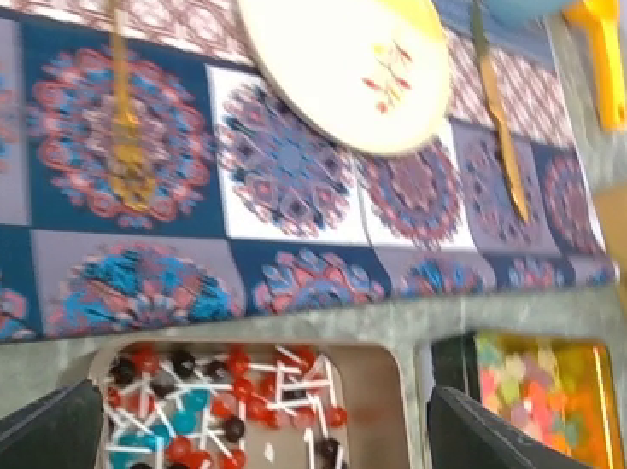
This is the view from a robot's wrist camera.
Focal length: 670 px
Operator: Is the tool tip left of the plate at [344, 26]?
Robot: yes
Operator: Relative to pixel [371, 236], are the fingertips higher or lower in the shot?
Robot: lower
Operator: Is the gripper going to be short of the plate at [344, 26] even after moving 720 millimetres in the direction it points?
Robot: no
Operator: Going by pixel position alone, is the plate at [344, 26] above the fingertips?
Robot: yes
